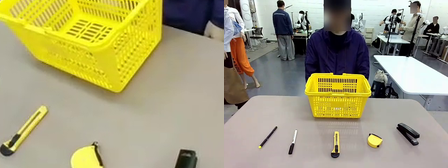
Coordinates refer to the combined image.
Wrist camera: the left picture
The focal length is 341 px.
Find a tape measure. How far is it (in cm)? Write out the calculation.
Location: (88, 161)
Edges: (71, 165), (100, 157)
Span in the image = sqrt((100 - 71)^2 + (165 - 157)^2) = 30 px
Physical span: about 5.8 cm
Depth = focal length * physical span / span in the image = 341 * 5.8 / 30 = 65.9 cm
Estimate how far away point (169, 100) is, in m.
0.701
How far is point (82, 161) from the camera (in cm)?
63.9
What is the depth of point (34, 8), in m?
0.844
